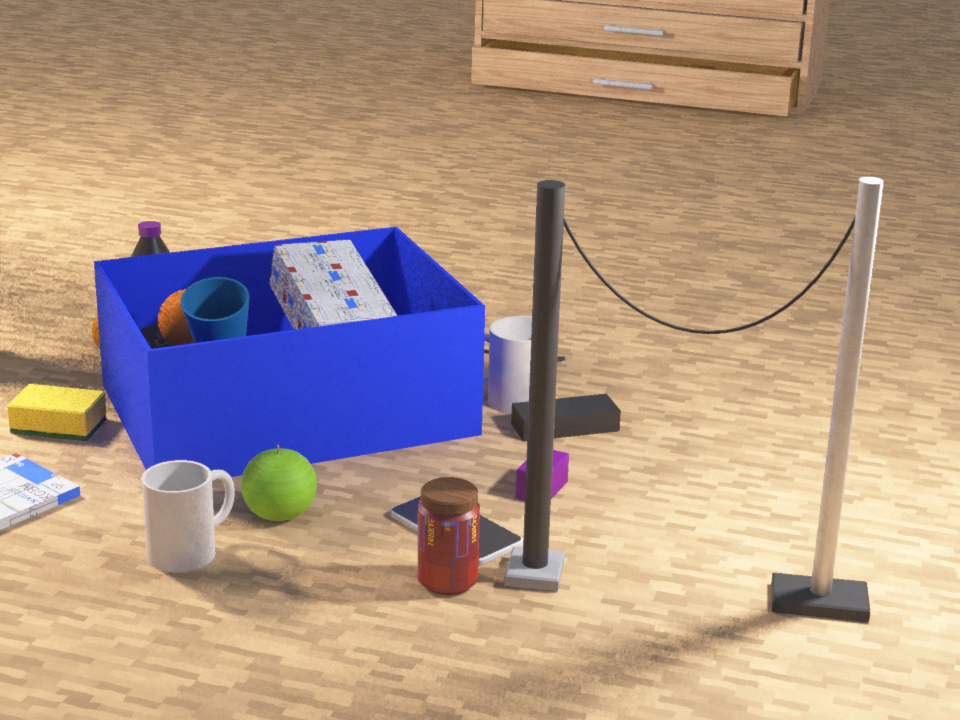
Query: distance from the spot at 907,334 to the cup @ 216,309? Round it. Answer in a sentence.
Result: The distance of the spot at 907,334 from the cup @ 216,309 is about 3 ft.
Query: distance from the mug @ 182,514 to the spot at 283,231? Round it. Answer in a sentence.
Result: The distance of the mug @ 182,514 from the spot at 283,231 is about 3 ft.
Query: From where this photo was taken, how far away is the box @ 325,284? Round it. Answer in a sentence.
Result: Relative to the camera, the box @ 325,284 sits at a depth of 7 ft.
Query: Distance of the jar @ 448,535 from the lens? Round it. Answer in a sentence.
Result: From the lens, the jar @ 448,535 is about 5 ft away.
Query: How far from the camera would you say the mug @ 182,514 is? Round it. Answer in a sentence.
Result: Seen from the camera, the mug @ 182,514 lies at a depth of 6 ft.
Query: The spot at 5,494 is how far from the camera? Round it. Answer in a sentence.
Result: The distance between the lens and the spot at 5,494 is 6 ft.
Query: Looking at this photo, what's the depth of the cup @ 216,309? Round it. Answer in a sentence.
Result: The cup @ 216,309 sits 6 ft from the camera.
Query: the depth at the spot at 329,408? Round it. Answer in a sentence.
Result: The distance from the camera to the spot at 329,408 comes out to 6 ft.
